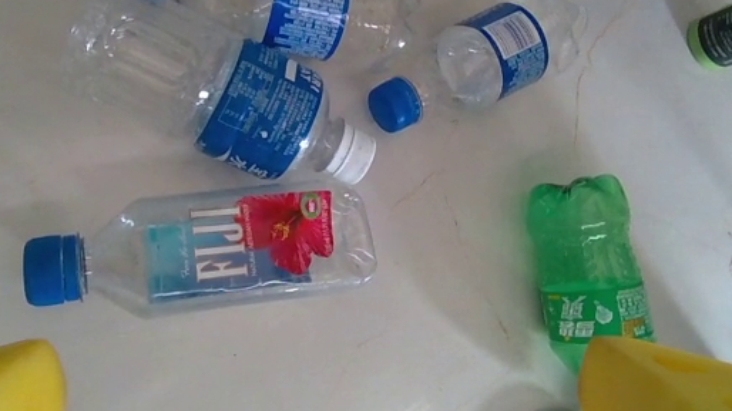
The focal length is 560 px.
With a reach of 40 cm from the fingertips, would the gripper be unable to touch the green bottle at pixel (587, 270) without moving the arm? (Y/N)
Answer:
N
In the camera image, which side of the green label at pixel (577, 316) is the hand on: right or left?
Answer:
Left
